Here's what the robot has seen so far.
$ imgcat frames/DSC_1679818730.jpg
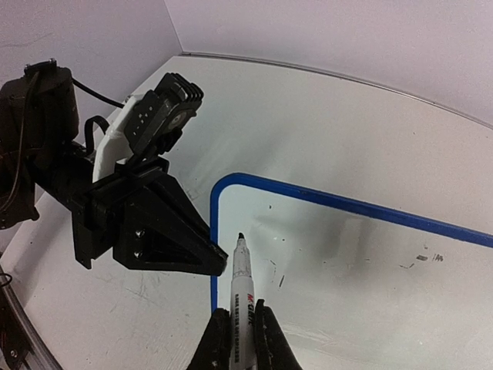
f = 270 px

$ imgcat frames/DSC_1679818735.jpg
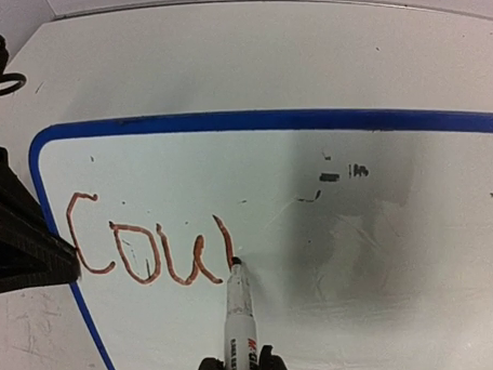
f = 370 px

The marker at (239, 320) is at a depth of 10.6 cm.
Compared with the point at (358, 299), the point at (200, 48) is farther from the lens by 34.2 cm.
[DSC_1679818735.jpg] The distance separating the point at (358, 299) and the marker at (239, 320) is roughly 5.6 cm.
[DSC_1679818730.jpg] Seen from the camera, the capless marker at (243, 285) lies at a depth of 10.0 cm.
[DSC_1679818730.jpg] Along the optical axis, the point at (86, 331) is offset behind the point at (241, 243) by 17.3 cm.
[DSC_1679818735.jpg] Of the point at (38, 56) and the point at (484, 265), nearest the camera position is the point at (484, 265).
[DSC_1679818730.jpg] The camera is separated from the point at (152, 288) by 32.5 cm.
